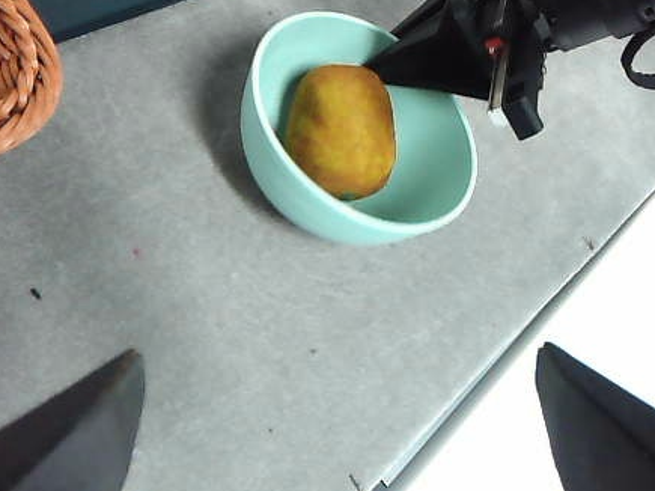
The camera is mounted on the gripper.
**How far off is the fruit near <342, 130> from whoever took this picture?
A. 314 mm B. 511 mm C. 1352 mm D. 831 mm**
A

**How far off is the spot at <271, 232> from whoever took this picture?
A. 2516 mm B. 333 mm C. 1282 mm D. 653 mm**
B

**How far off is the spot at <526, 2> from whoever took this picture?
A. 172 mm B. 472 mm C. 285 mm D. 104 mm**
C

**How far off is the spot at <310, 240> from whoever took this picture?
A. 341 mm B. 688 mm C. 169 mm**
A

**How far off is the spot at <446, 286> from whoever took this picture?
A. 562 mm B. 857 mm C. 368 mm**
C

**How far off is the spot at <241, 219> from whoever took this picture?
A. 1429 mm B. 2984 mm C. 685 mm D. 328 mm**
D

